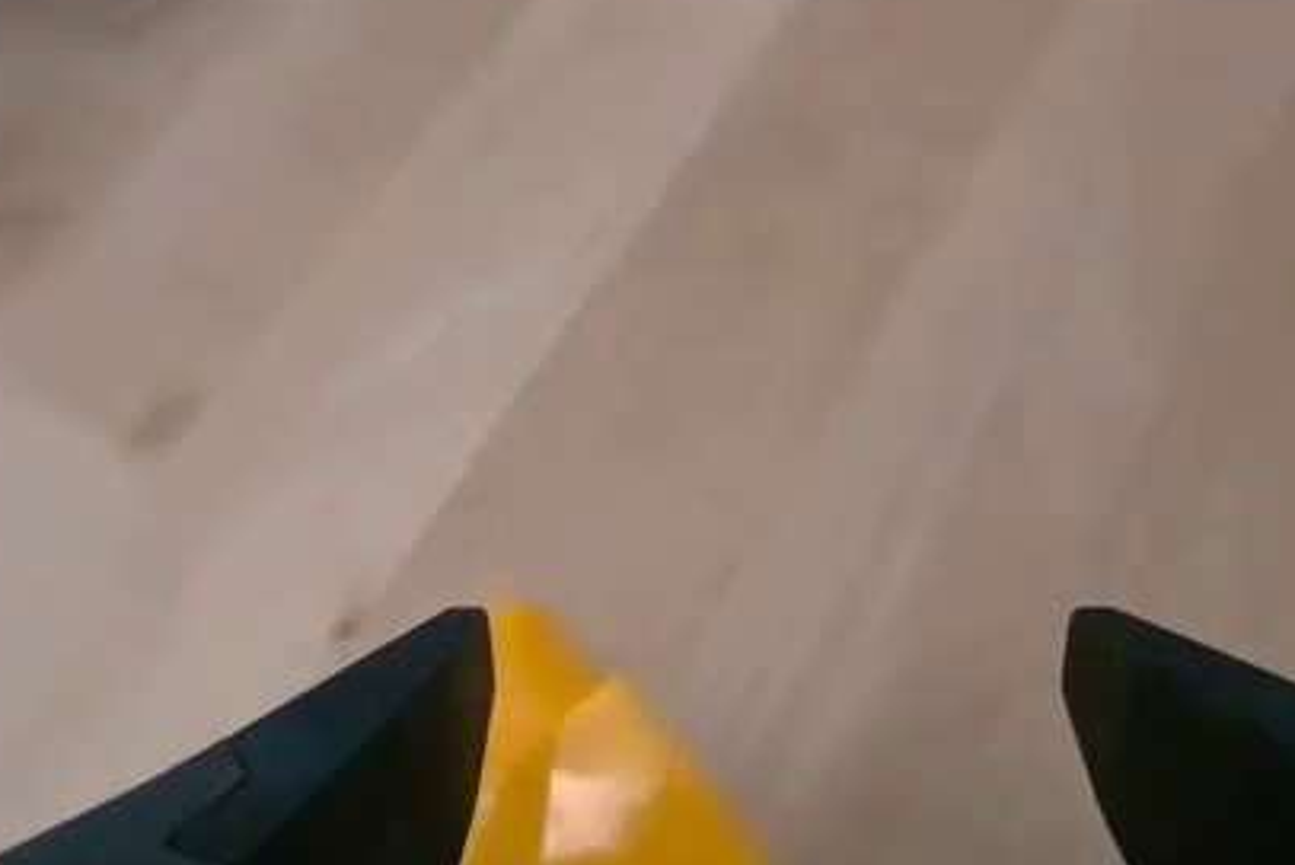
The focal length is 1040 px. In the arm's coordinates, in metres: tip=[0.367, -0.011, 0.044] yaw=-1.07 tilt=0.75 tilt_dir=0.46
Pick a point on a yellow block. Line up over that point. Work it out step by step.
Yellow block: pixel (601, 841)
Going straight down, the gripper lands at: (731, 744)
Error right in the image: about -0.019 m
Error up in the image: about -0.016 m
Image right, in the arm's axes = (cos(yaw), sin(yaw)) = (cos(-1.07), sin(-1.07)) = (0.480, -0.877)
Image up, in the arm's axes = (-sin(yaw), cos(yaw)) = (0.877, 0.480)
Move = error right * image right + error up * image up = -0.019 * (0.480, -0.877) + (-0.016) * (0.877, 0.480) = (-0.023, 0.009) m
Goal = tip + move = (0.367, -0.011) + (-0.023, 0.009) = (0.344, -0.002) m
Distance to move = sqrt((-0.023)^2 + 0.009^2) = 0.025 m
Lined up before moving (within 0.02 m)? 0.025 >= 0.02, so no
